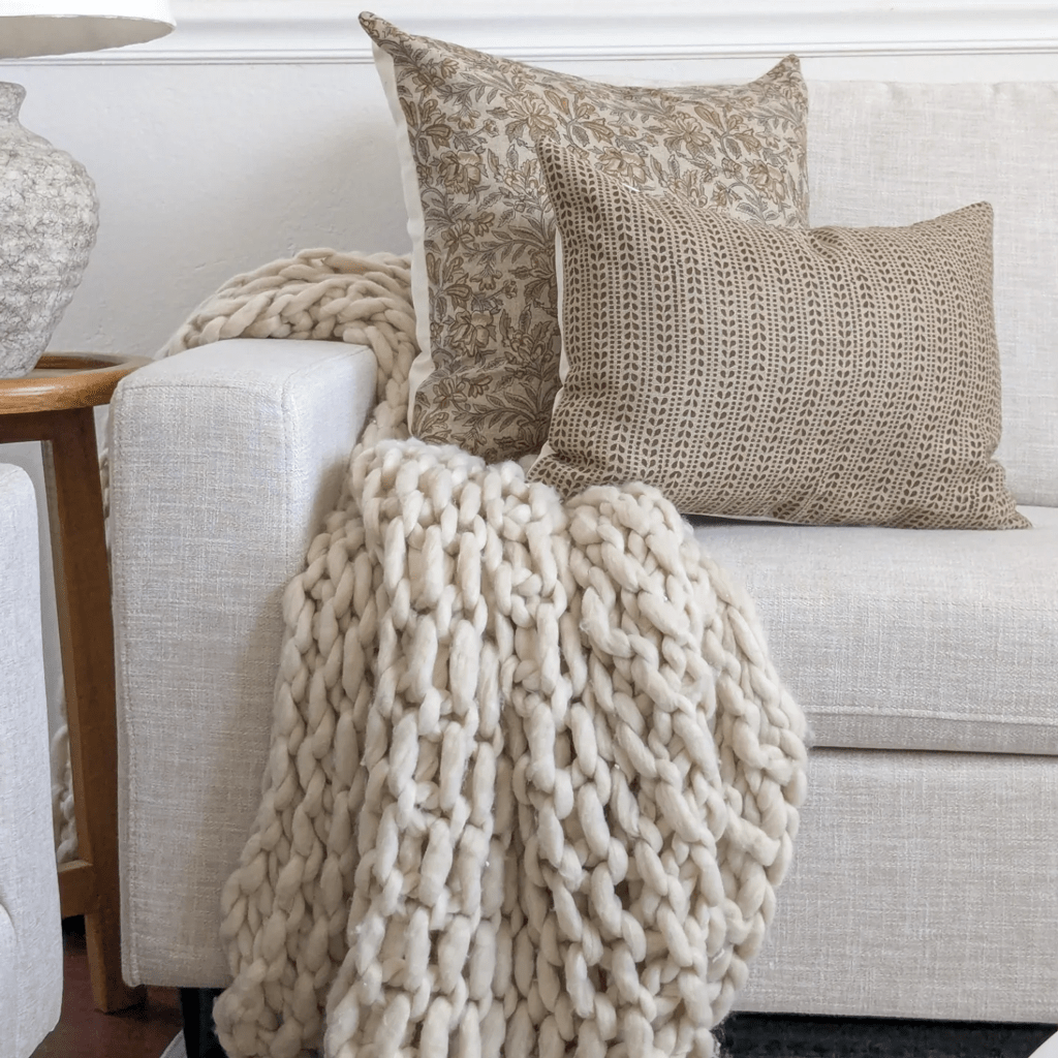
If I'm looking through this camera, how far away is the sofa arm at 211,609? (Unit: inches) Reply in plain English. Seen from the camera, the sofa arm at 211,609 lies at a depth of 59.1 in.
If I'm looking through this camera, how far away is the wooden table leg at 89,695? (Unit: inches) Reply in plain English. Seen from the camera, the wooden table leg at 89,695 lies at a depth of 69.5 in.
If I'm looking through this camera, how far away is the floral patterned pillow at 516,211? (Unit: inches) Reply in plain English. Seen from the camera, the floral patterned pillow at 516,211 lies at a depth of 68.8 in.
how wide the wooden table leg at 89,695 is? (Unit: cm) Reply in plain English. The estimated width of the wooden table leg at 89,695 is 4.3 cm.
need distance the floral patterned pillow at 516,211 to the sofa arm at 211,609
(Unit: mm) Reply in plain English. Going straight from the floral patterned pillow at 516,211 to the sofa arm at 211,609 covers 525 mm.
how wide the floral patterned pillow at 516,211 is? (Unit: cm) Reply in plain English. Measured across, the floral patterned pillow at 516,211 comes to 45.7 cm.
